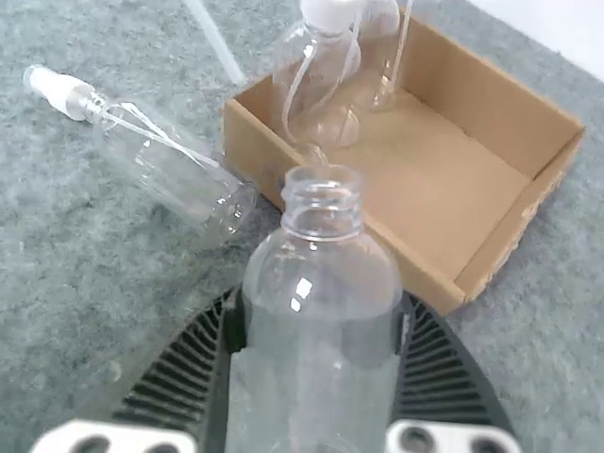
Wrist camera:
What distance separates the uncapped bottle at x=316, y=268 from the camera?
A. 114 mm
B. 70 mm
A. 114 mm
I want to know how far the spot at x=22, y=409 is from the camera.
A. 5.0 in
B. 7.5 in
B. 7.5 in
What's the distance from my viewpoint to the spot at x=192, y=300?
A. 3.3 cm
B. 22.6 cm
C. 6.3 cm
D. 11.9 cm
B. 22.6 cm
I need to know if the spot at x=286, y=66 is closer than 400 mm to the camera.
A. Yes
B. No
A. Yes
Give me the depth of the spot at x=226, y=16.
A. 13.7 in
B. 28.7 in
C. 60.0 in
A. 13.7 in
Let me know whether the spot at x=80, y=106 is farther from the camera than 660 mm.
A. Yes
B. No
B. No
